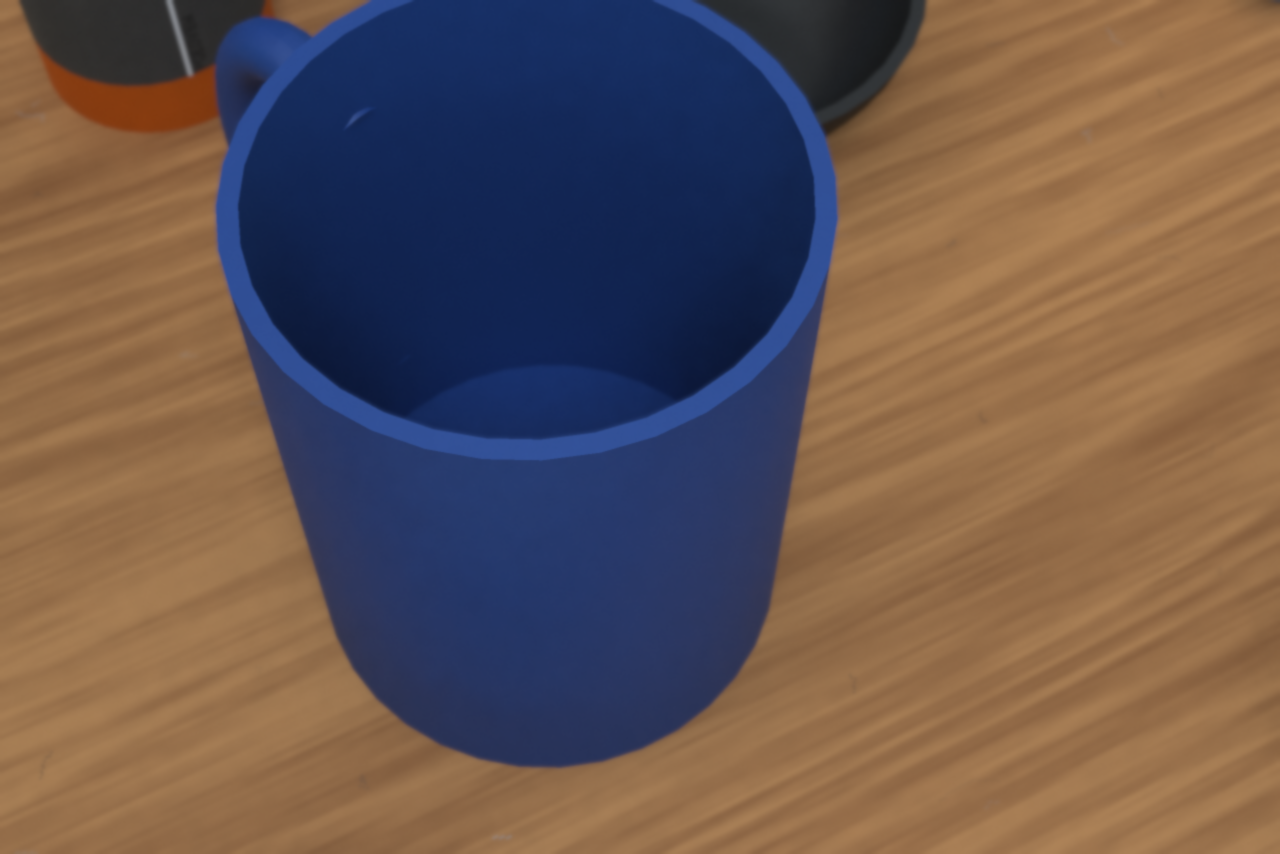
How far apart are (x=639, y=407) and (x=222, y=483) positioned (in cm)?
8.0

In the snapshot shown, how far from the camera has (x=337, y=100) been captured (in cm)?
27.1

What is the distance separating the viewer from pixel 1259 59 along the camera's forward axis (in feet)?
1.333

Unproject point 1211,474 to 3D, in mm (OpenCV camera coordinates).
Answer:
(110, 9, 352)

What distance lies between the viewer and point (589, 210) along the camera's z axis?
314 mm

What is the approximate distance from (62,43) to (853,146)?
0.165m

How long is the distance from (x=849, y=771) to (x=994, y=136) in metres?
0.148

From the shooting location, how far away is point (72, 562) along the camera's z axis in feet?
1.112

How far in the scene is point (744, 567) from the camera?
0.942 ft

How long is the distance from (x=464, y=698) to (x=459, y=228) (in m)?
0.080

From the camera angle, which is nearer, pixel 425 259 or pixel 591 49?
pixel 591 49

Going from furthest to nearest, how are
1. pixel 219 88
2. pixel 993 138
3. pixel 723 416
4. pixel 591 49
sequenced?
pixel 993 138
pixel 219 88
pixel 591 49
pixel 723 416

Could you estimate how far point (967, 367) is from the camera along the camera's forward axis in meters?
0.364

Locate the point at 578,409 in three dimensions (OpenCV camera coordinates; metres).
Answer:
(-0.012, -0.003, 0.353)

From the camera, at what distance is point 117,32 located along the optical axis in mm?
364

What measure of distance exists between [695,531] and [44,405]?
15.8 centimetres

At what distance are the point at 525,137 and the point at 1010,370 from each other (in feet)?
0.388

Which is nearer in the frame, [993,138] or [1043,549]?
[1043,549]

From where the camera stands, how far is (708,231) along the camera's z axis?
0.302 m

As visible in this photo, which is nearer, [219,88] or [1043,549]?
[219,88]

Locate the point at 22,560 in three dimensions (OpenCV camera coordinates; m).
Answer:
(-0.114, 0.025, 0.339)

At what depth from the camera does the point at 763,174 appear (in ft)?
0.903

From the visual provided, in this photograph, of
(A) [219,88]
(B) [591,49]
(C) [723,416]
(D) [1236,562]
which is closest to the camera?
(C) [723,416]
